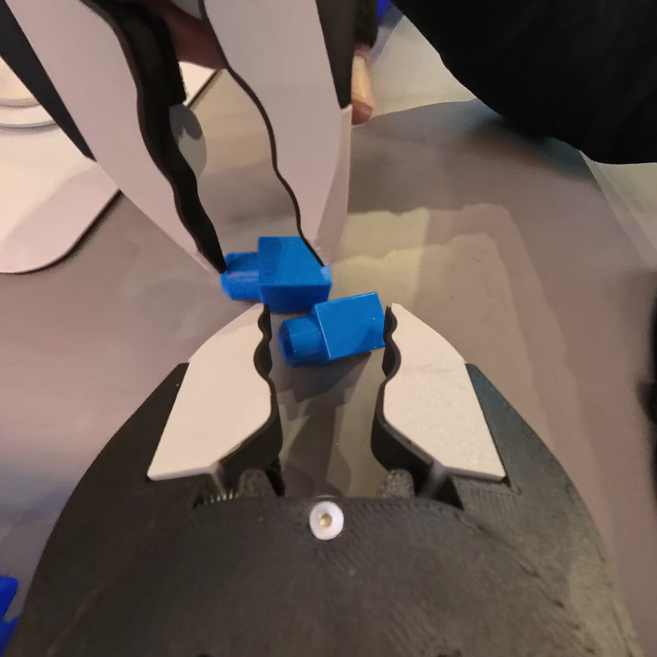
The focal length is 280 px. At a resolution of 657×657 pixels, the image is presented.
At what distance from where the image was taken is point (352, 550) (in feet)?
0.149

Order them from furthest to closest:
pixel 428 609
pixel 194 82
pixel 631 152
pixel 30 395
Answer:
pixel 631 152, pixel 194 82, pixel 30 395, pixel 428 609

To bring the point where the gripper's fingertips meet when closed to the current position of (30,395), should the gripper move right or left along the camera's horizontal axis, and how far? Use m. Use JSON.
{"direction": "left", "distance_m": 0.145}

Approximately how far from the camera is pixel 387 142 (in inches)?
8.94

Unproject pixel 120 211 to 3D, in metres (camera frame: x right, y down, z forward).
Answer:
(-0.125, -0.070, 0.165)

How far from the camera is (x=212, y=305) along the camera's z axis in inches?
6.47

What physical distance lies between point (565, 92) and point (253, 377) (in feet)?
1.002

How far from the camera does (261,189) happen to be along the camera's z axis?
0.625ft

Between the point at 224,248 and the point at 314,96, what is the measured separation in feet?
0.383

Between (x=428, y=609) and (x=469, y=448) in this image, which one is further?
(x=469, y=448)

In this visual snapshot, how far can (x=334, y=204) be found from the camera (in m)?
0.099

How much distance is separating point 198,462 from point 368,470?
0.411 ft

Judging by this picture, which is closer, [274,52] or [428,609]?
[428,609]

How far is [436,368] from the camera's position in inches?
3.46

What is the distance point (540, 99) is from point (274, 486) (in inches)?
13.22

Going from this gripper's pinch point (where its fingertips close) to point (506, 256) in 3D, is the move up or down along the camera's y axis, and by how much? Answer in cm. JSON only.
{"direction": "up", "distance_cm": 4.9}

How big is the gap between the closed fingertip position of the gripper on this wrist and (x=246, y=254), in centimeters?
5.2

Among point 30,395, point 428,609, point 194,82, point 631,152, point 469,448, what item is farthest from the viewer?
point 631,152

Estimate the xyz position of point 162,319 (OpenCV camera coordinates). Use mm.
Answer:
(-95, -5, 156)

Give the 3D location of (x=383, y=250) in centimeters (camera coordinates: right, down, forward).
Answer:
(4.0, -5.7, 20.1)

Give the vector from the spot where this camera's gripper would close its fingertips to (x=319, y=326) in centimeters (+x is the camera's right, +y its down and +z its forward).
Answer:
(-0.5, 0.9, 0.3)

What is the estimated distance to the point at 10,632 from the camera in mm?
94

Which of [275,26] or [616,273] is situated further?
[616,273]

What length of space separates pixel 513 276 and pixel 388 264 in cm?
10.9

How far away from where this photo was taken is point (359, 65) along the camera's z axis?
0.119 metres

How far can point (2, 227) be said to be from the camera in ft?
0.479

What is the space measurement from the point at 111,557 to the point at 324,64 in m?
0.117
